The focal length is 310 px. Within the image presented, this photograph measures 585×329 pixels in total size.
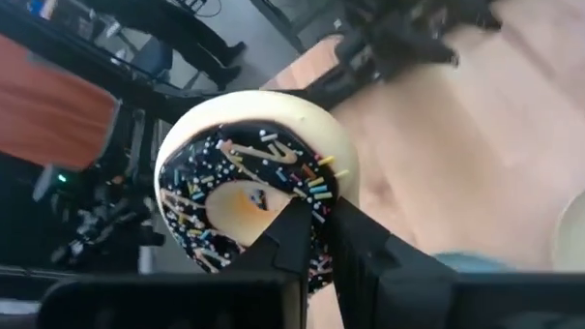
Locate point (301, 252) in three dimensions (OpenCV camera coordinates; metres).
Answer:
(0.002, 0.019, 0.067)

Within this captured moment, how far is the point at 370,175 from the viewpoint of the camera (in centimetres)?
50.2

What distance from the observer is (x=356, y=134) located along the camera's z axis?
1.800 feet

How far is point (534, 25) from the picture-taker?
0.43m

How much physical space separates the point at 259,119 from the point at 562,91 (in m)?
0.45

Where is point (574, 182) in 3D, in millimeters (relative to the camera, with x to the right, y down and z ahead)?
(307, 19, 342)

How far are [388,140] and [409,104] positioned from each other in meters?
0.07

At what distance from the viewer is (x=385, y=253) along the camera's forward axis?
66mm

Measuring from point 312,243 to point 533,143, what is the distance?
0.40 m

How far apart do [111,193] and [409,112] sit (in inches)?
22.70

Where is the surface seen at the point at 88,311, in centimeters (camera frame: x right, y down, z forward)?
(-2.3, 1.6, 3.4)

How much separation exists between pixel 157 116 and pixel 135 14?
1361 mm

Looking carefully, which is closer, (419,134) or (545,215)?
(545,215)

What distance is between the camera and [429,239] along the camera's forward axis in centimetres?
41.2

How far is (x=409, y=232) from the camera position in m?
0.43

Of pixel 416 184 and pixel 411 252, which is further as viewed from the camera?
pixel 416 184

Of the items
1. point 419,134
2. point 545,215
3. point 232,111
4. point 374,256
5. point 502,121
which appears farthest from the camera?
point 419,134

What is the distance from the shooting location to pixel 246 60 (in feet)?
7.23

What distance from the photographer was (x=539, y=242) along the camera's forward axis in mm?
342

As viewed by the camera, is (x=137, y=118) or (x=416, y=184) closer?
(x=416, y=184)

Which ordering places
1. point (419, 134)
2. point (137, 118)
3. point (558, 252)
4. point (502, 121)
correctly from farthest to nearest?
point (137, 118)
point (419, 134)
point (502, 121)
point (558, 252)

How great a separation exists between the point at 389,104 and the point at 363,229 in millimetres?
487

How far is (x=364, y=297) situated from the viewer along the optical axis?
7.1 centimetres
